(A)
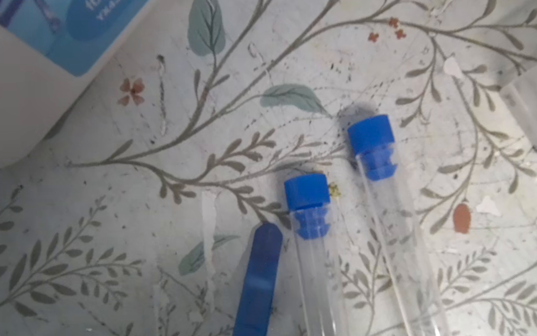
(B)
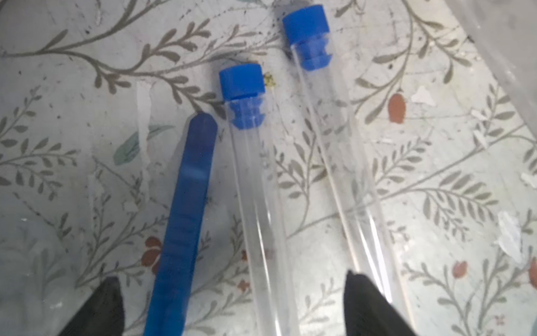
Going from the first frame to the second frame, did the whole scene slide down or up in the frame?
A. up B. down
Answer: A
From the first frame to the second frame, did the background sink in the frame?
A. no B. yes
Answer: A
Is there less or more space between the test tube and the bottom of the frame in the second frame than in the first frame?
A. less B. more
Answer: B
